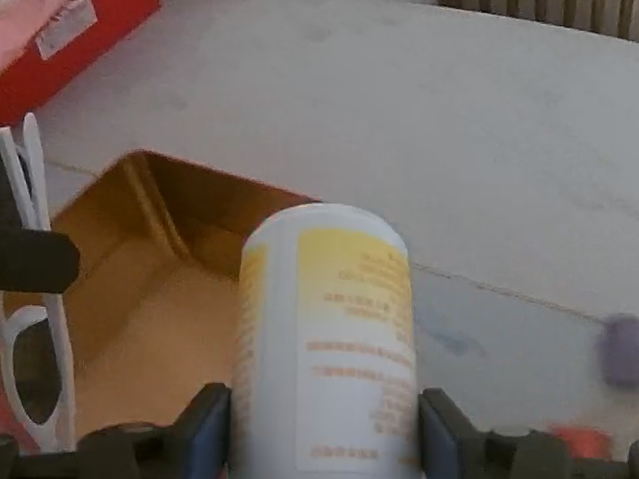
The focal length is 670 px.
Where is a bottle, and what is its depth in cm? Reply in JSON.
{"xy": [323, 342], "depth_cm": 13.0}
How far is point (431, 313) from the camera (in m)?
0.362
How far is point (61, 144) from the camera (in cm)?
54.3
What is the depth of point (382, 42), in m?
0.572
